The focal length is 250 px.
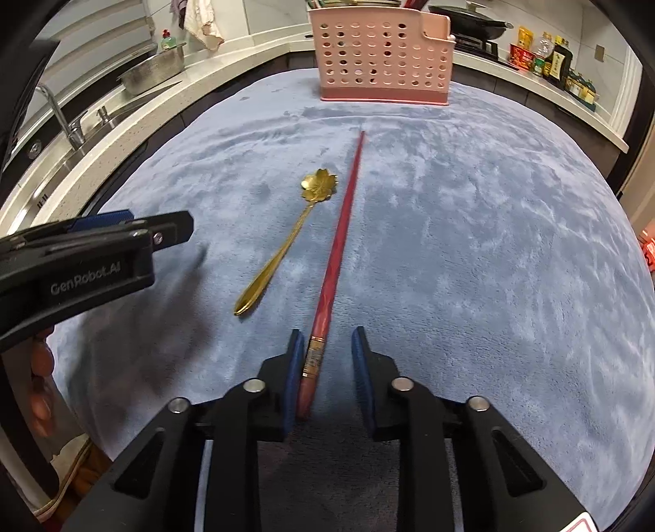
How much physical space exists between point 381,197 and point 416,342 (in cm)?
10.4

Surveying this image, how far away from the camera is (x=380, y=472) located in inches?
3.38

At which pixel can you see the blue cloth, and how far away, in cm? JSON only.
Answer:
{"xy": [491, 266], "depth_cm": 13.4}

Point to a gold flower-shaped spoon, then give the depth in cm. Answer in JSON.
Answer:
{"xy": [286, 245], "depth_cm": 15.6}

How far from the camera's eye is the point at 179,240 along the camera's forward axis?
0.126m

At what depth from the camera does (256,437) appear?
2.42 inches

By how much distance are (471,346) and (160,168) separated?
339 mm

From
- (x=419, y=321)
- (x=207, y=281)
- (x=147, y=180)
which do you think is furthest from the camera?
(x=147, y=180)

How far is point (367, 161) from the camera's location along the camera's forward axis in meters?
0.195

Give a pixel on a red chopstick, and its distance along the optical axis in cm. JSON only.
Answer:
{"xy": [342, 228], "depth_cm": 15.7}

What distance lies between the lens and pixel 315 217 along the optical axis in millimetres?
167

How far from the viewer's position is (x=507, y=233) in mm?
146

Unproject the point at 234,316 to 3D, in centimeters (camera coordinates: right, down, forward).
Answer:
(-5.3, 2.3, 13.5)

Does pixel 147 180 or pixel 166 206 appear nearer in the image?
pixel 166 206

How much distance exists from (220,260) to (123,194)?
0.207 m

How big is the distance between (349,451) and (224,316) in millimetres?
98

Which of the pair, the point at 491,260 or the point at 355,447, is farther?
the point at 491,260

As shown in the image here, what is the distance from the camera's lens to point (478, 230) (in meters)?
0.151

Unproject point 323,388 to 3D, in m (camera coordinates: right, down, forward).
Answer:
(-0.003, 0.053, 0.111)

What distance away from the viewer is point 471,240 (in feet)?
0.480
